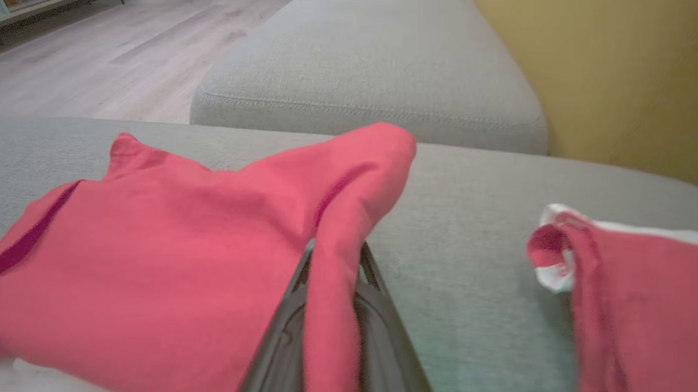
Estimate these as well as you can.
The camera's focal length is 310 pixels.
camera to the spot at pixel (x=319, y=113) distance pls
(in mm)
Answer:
437 mm
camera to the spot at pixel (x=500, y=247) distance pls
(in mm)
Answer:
195 mm
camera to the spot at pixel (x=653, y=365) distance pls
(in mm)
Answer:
107 mm
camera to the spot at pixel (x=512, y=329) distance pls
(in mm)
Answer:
152 mm
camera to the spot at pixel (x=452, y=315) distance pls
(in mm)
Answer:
156 mm
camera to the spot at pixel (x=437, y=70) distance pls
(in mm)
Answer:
475 mm
